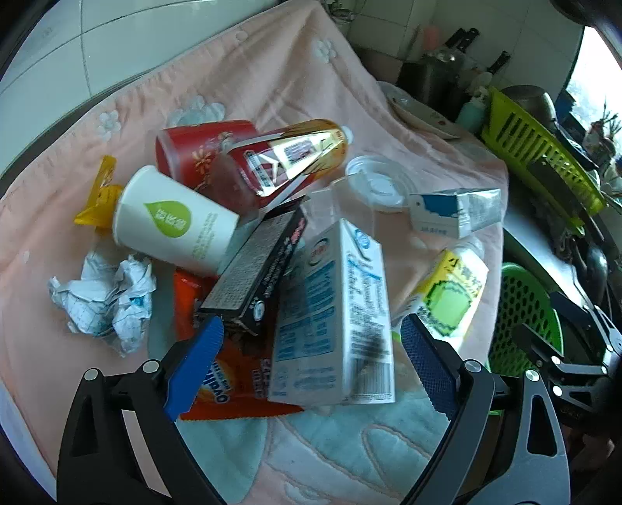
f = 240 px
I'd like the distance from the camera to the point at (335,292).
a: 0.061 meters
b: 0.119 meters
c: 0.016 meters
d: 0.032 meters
b
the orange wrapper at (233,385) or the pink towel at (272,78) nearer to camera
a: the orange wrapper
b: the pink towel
a
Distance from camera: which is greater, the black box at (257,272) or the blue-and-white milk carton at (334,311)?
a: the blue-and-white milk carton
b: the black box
b
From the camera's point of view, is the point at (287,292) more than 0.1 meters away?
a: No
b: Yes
b
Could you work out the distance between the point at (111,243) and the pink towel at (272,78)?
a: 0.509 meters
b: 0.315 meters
b
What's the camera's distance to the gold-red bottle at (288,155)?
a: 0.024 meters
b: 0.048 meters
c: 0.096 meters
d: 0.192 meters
d
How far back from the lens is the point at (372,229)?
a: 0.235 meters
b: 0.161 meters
a
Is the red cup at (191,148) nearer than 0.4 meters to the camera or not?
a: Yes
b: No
a
